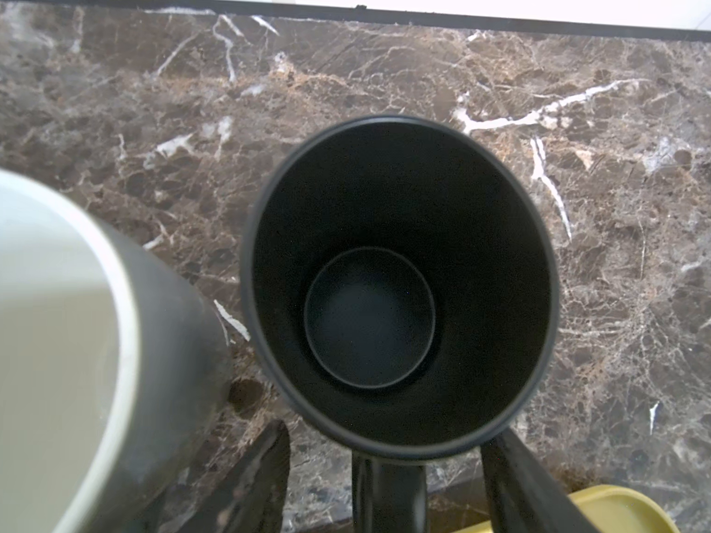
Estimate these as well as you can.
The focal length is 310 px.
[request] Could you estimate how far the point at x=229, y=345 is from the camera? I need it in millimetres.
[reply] 158 millimetres.
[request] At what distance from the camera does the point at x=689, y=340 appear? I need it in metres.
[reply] 0.175 metres.
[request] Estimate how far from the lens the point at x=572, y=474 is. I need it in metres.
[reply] 0.152 metres.
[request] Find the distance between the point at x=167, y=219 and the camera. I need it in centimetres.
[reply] 17.5 centimetres.
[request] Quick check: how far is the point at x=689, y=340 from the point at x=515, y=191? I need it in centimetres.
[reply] 19.8 centimetres.
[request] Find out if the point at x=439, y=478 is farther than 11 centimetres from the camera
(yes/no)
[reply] Yes.
